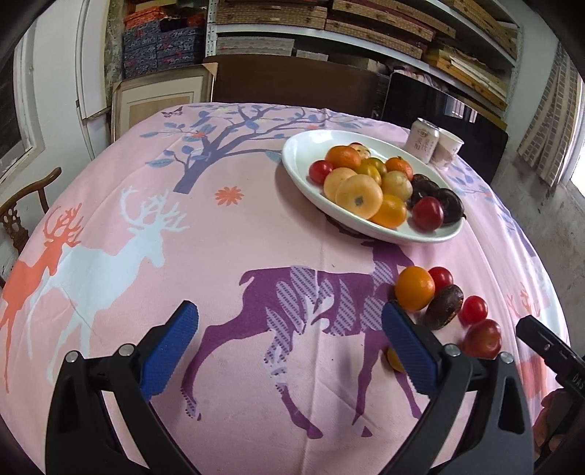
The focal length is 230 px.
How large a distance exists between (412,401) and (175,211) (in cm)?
27.8

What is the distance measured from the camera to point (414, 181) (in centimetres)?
27.9

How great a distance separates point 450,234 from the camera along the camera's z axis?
19.0cm

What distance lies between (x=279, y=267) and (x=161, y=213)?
0.140 metres

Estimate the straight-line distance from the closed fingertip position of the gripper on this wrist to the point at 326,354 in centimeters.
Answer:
5.3

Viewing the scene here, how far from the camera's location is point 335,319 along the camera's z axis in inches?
6.31

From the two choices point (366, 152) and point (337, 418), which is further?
point (366, 152)

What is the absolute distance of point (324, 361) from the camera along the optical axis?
138mm

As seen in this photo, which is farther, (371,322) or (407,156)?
(407,156)

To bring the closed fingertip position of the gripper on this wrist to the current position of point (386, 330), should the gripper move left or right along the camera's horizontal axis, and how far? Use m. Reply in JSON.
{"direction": "right", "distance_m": 0.051}

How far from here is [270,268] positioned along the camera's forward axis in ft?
0.606

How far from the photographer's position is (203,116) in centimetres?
41.6

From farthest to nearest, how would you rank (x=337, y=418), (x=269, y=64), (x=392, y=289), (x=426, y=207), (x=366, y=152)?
1. (x=269, y=64)
2. (x=366, y=152)
3. (x=426, y=207)
4. (x=392, y=289)
5. (x=337, y=418)

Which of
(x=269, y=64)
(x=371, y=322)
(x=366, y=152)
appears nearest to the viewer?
(x=371, y=322)

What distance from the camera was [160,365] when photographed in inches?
2.63

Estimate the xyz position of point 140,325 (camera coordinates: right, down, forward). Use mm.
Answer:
(-110, 63, 132)

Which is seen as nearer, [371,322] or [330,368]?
[330,368]

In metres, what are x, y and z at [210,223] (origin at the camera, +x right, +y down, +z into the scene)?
(-0.077, -0.017, 0.211)

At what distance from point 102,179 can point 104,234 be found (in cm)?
12.6

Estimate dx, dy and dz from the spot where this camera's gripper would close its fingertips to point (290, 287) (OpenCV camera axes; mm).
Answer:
(1, 2, 45)

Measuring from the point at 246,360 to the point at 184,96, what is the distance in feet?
3.959

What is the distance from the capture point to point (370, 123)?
0.520m

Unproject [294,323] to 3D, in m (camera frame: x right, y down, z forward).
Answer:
(0.004, 0.060, 0.155)

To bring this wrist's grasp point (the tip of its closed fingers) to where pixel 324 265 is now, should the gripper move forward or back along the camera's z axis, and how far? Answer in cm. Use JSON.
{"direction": "forward", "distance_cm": 6.2}

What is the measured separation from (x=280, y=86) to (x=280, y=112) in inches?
25.47

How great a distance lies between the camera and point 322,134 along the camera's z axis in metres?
0.329

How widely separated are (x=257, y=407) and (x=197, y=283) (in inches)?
4.07
